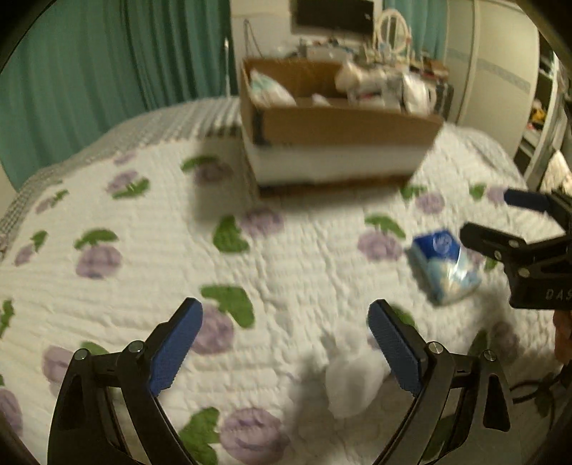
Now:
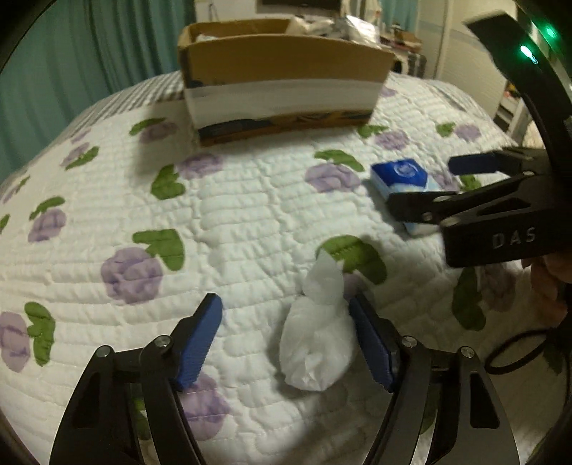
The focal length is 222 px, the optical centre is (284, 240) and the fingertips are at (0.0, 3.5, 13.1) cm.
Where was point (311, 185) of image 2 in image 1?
[363, 253]
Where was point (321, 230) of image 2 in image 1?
[370, 298]
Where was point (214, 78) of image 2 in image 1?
[283, 141]
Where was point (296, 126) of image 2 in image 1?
[347, 184]
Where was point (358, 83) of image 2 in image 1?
[407, 149]
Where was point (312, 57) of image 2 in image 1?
[373, 127]
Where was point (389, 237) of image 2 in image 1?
[422, 305]
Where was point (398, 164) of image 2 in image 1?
[436, 236]
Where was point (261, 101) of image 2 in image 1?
[321, 166]
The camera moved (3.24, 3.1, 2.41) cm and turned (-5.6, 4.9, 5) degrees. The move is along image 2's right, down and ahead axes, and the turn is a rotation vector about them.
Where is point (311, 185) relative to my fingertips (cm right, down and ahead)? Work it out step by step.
In image 1: (363, 253)
Lens distortion: small
Corrected for the turn = (363, 253) rotated by (5.6, -4.9, -5) degrees = (342, 225)
Disparity in y = 225 − 185 = 40 px
Pixels from centre = 225 − 240 = -15 px
Depth = (focal length × move down − pixels from centre × move ahead) ÷ disparity = (222 × 3.1 − (-15) × 2.41) ÷ 40 = (688.2 − (-36.15)) ÷ 40 = 724.35 ÷ 40 = 18.1 cm
Right of the camera ≈ 2.3 cm
Down from the camera ≈ -4.6 cm
Offset = (right, down, depth) − fingertips = (2.3, -4.6, 18.1) − (0.0, 3.5, 13.1) = (2.3, -8.1, 5.0) cm
Between the fingers? no
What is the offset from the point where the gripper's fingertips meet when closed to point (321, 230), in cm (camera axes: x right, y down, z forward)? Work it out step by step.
In image 1: (370, 298)
Lens distortion: too large to triangulate
Depth ≈ 14.9 cm
Right of the camera = (x − centre x) × depth ÷ focal length = (321 − 284) × 14.9 ÷ 222 = 2.5 cm
Down from the camera = (y − centre y) × depth ÷ focal length = (230 − 240) × 14.9 ÷ 222 = -0.7 cm
Offset = (right, down, depth) − fingertips = (2.5, -0.7, 14.9) − (0.0, 3.5, 13.1) = (2.5, -4.2, 1.8) cm
Between the fingers? no
